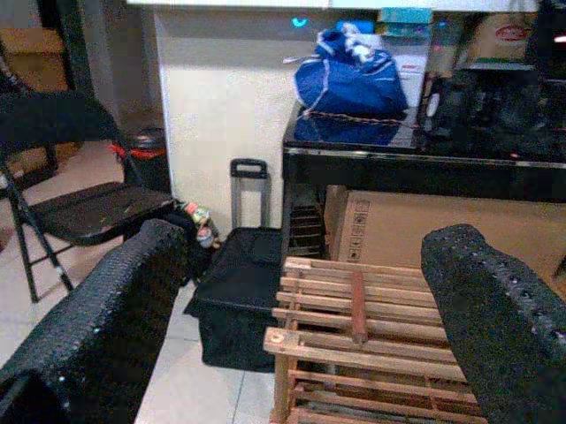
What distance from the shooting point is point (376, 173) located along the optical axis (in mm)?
641

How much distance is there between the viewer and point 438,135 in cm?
71.3

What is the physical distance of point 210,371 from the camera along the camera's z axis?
3.223ft

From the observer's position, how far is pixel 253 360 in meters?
0.963

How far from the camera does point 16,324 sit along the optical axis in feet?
3.662

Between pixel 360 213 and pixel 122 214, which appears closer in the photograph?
pixel 360 213

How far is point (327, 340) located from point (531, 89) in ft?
2.297

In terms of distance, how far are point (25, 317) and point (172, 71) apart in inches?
37.87

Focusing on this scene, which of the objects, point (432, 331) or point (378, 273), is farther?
point (378, 273)

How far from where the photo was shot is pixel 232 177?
136.1cm

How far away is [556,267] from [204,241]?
3.445ft

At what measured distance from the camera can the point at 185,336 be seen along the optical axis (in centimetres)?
108.5

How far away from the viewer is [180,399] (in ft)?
2.995

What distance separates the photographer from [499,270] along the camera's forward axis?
0.242 ft

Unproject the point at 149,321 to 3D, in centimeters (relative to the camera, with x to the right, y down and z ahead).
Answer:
(-2.8, 2.5, 7.6)

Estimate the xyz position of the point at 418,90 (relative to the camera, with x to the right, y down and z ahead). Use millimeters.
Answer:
(433, -368, 1115)

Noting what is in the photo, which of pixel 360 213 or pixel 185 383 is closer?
pixel 360 213

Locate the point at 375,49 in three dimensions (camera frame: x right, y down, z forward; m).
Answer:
(0.254, -0.425, 0.955)

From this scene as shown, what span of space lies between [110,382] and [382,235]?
684mm

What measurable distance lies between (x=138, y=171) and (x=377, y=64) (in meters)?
0.851

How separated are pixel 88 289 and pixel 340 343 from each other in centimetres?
50.2

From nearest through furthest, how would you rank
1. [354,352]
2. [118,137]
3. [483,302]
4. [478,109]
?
[483,302], [354,352], [478,109], [118,137]

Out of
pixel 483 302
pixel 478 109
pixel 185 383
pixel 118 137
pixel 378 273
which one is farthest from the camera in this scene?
pixel 118 137
